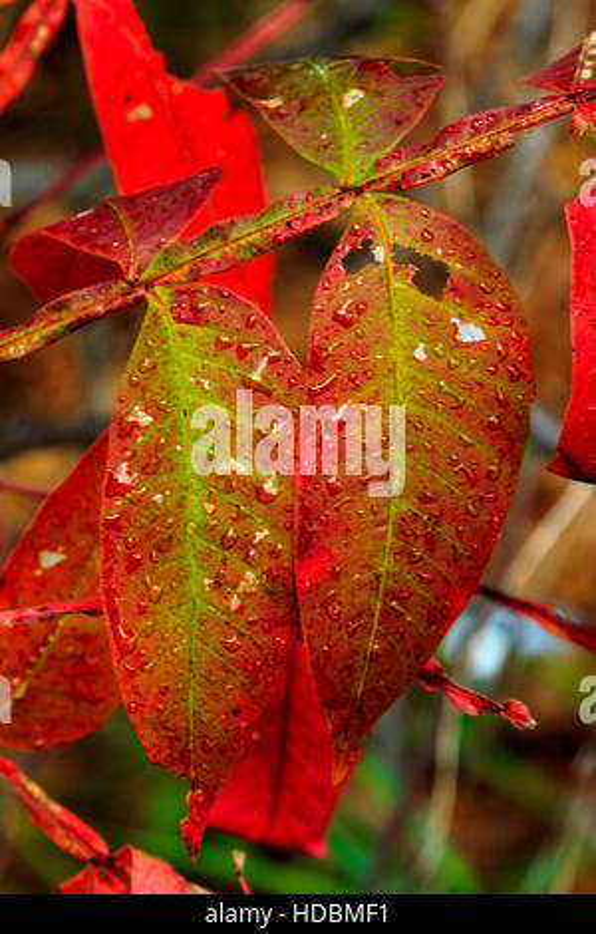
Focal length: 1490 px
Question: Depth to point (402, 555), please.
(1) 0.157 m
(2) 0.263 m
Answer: (1)

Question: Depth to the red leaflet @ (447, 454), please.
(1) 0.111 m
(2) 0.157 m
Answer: (2)

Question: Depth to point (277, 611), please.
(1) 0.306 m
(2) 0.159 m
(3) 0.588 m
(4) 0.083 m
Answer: (2)

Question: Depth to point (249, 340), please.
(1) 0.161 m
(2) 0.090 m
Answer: (1)

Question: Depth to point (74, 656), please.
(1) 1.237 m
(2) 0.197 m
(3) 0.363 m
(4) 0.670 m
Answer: (2)

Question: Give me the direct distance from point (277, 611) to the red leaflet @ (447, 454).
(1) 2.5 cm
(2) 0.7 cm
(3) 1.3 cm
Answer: (1)

